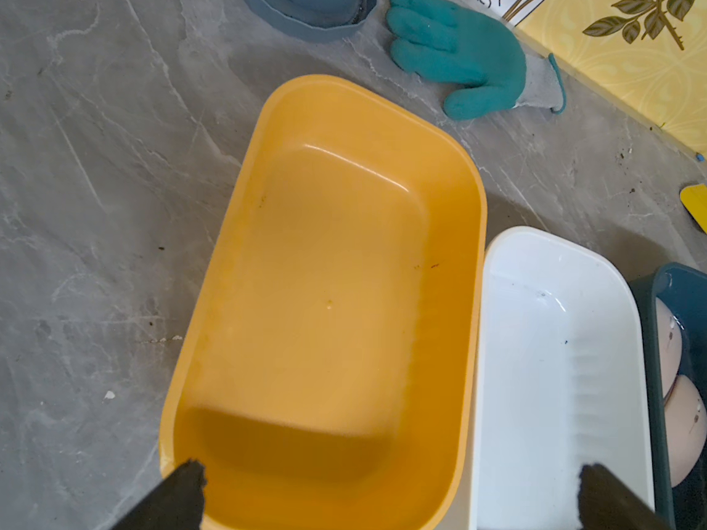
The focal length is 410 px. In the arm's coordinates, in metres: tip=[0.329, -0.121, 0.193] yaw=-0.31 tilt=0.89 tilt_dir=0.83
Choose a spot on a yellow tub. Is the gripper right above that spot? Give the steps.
Yellow tub: pixel (317, 404)
Going straight down, the gripper lands at: (248, 431)
Error right in the picture: about 0.043 m
Error up in the picture: about 0.014 m
Picture right, in the arm's axes = (cos(yaw), sin(yaw)) = (cos(-0.31), sin(-0.31)) = (0.952, -0.305)
Picture up, in the arm's axes = (-sin(yaw), cos(yaw)) = (0.305, 0.952)
Move = error right * picture right + error up * picture up = 0.043 * (0.952, -0.305) + 0.014 * (0.305, 0.952) = (0.045, 0.000) m
Goal = tip + move = (0.329, -0.121) + (0.045, 0.000) = (0.374, -0.121) m
Length of the move = sqrt(0.045^2 + 0.000^2) = 0.045 m
Lined up (within 0.02 m)? 0.045 >= 0.02, so no
